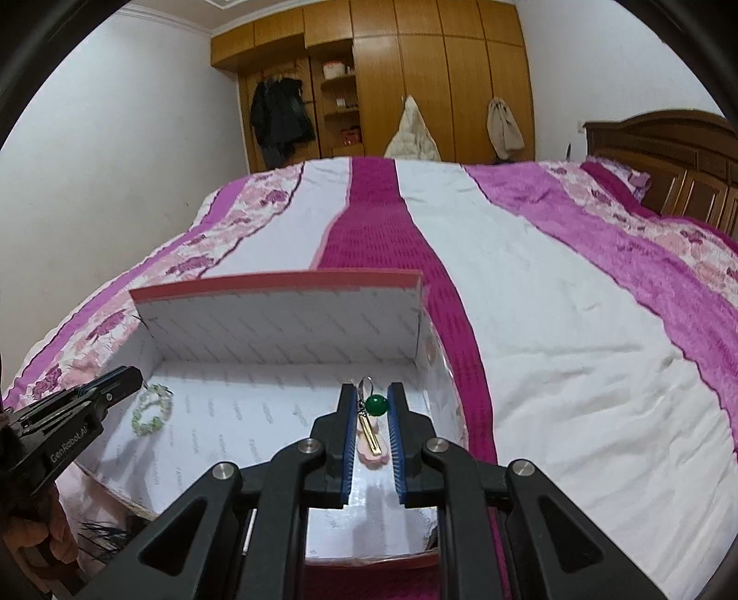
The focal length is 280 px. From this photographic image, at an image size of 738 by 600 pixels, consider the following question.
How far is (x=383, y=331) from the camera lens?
8.29 inches

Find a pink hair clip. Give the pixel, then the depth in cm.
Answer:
(371, 443), 16.2 cm

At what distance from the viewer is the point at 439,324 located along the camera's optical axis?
25.9 cm

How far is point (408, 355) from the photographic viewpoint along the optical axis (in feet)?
0.740

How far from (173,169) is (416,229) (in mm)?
2166

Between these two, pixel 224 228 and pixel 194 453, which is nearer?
pixel 194 453

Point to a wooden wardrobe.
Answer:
[415, 69]

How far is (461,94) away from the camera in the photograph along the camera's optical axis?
175.3 centimetres

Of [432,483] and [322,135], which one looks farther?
[322,135]

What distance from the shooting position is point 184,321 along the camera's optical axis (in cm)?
21.9

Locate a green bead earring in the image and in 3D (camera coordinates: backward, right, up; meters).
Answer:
(376, 405), at (-0.117, 0.003, -0.036)

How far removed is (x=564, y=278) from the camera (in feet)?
1.063

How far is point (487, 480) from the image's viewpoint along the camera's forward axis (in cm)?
6.2

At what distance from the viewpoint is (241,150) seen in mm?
2503

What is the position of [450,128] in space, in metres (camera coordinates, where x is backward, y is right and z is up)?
(-1.949, 0.698, 1.652)

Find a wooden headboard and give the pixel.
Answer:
[668, 153]

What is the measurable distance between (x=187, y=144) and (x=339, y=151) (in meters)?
1.417

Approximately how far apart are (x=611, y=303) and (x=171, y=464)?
483mm

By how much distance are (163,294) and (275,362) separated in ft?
0.402

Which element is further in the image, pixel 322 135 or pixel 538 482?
pixel 322 135

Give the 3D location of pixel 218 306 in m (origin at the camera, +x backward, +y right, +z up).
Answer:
(-0.208, -0.123, 0.012)
